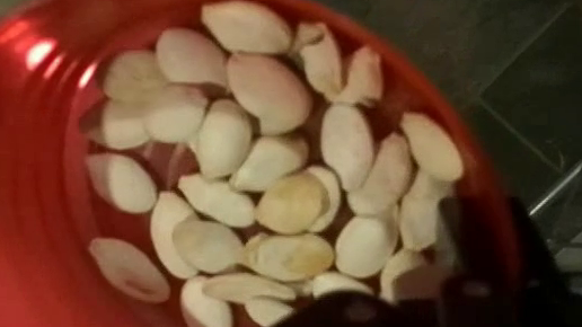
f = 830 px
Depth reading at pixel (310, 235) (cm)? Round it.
19 cm.
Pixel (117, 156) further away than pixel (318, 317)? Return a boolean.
True
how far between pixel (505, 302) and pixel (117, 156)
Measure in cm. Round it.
10 cm.
